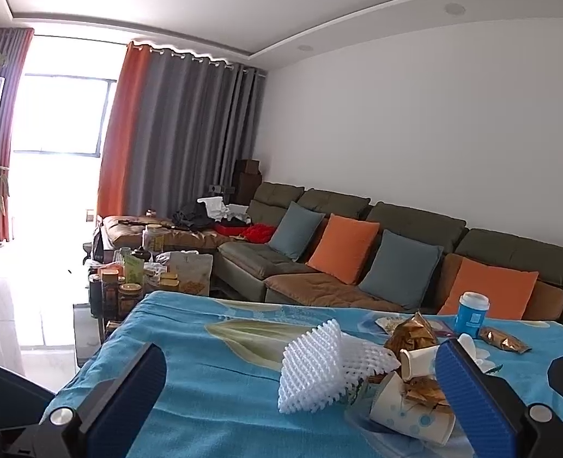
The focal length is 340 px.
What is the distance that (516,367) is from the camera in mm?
391

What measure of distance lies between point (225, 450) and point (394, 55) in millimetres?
2869

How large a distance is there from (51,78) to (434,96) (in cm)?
375.5

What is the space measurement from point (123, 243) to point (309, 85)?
241.5cm

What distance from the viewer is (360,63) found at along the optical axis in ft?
8.855

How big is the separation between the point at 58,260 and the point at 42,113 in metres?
1.666

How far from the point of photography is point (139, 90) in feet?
10.577

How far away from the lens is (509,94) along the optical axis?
5.203ft

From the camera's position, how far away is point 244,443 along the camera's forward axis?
0.737ft

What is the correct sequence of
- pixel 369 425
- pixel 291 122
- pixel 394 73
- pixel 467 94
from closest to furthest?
pixel 369 425, pixel 467 94, pixel 394 73, pixel 291 122

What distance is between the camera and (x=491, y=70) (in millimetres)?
1678

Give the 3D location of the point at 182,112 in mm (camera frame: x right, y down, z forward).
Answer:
(-1128, -1338, 3557)

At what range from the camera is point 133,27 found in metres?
2.749

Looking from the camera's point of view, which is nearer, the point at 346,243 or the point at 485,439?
the point at 485,439

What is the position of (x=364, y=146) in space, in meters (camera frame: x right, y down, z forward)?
(0.664, -0.671, 2.594)

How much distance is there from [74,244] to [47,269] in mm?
802

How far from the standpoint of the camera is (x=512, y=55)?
1.535 m

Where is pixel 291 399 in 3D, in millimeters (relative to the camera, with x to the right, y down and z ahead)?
(7, 151, 272)

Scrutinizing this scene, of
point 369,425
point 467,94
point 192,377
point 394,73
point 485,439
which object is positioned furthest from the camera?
point 394,73

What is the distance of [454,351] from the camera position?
0.093 meters

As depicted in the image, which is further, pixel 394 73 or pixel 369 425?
pixel 394 73

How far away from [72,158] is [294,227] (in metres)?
2.645

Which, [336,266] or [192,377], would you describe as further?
[336,266]
